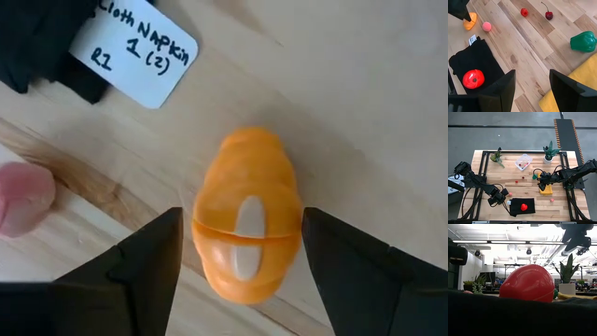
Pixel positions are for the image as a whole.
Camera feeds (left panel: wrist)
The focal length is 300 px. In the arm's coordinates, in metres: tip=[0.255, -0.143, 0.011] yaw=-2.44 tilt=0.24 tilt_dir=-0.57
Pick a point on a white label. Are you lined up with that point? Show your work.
White label: pixel (143, 58)
Spot straight below the gripper: (248, 223)
Gap right in the image ≈ -0.044 m
Gap up in the image ≈ 0.064 m
Image right, in the arm's axes = (cos(yaw), sin(yaw)) = (cos(-2.44), sin(-2.44)) = (-0.764, -0.645)
Image up, in the arm's axes = (-sin(yaw), cos(yaw)) = (0.645, -0.764)
Move = gap right · image right + gap up · image up = -0.044 · (-0.764, -0.645) + 0.064 · (0.645, -0.764) = (0.075, -0.021) m
New position = tip + move = (0.255, -0.143) + (0.075, -0.021) = (0.330, -0.164) m
Distance to move = √(0.075² + (-0.021)²) = 0.078 m
Lined up (within 0.02 m)? 0.078 ≥ 0.02, so no
